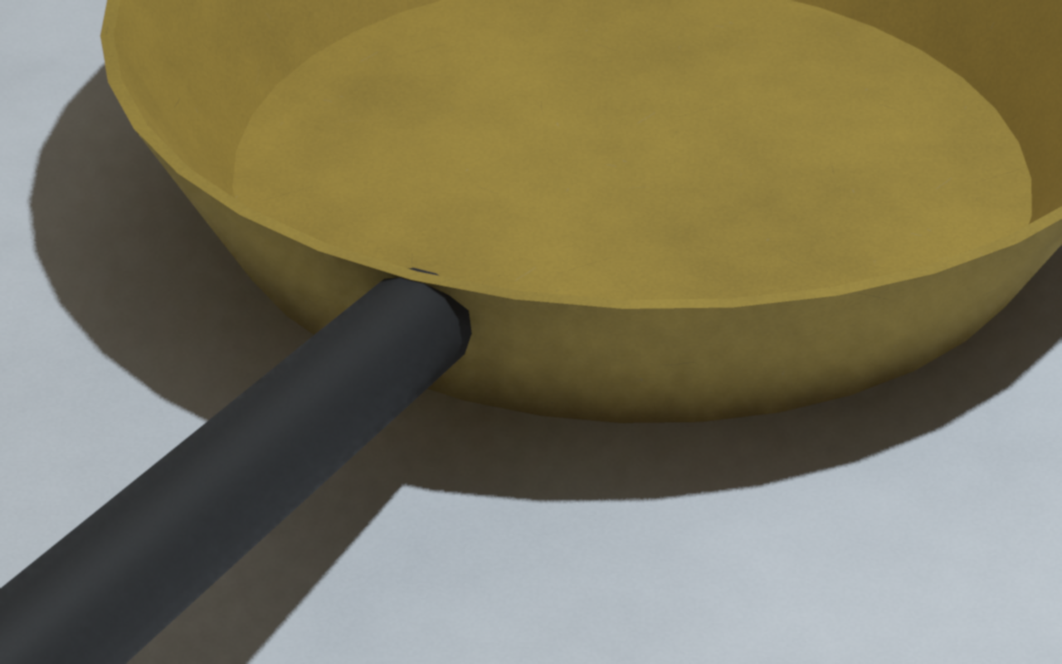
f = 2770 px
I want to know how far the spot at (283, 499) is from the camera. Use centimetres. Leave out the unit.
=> 47.2
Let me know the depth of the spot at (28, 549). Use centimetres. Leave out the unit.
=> 53.6
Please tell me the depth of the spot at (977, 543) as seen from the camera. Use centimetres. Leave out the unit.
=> 54.1
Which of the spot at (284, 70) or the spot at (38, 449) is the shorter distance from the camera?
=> spot at (38, 449)
